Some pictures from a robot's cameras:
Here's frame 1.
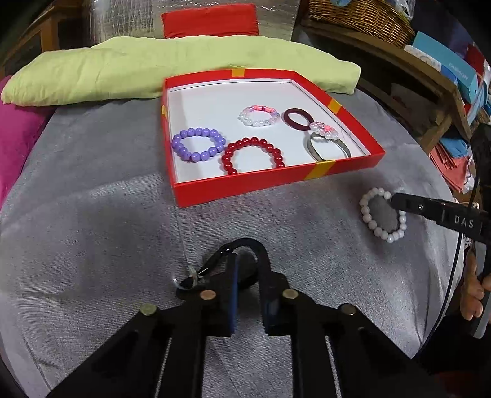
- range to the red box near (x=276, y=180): 17 cm
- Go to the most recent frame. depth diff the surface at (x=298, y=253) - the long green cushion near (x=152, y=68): -10 cm
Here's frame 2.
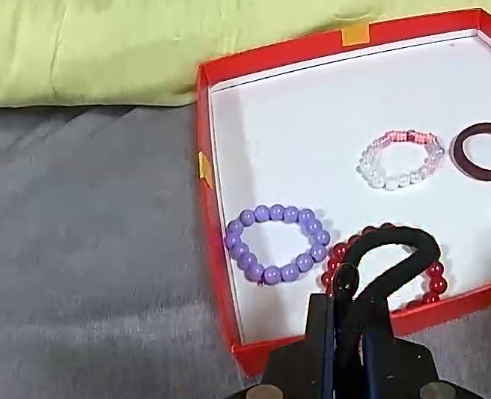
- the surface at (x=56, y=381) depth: 22 cm
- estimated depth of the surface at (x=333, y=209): 26 cm
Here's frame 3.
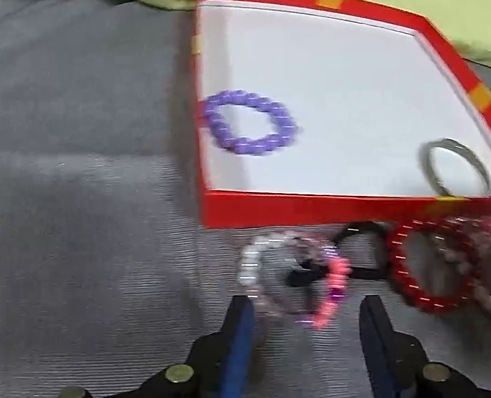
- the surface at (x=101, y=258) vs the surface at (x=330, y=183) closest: the surface at (x=101, y=258)
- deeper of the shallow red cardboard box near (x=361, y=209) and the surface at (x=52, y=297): the shallow red cardboard box near (x=361, y=209)
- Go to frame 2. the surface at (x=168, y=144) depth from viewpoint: 36 cm
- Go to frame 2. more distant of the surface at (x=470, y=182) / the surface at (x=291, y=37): the surface at (x=291, y=37)
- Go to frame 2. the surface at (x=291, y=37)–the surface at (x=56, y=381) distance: 32 cm
